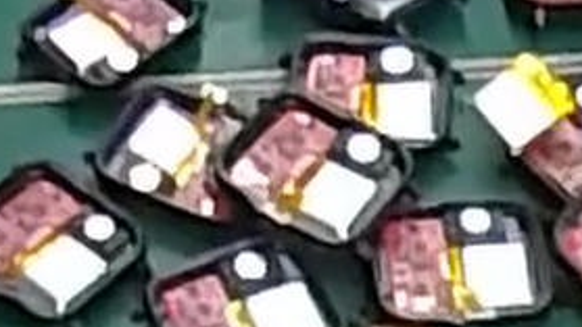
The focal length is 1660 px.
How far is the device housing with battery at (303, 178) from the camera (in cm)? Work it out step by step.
Opposite edges: (241, 130), (383, 212)
True span ≈ 4.1 cm
Span in pixels = √((383 - 241)² + (212 - 130)²) = 164 px
Distance = focal length × true span / span in pixels = 1660 × 4.1 / 164 = 41.5 cm
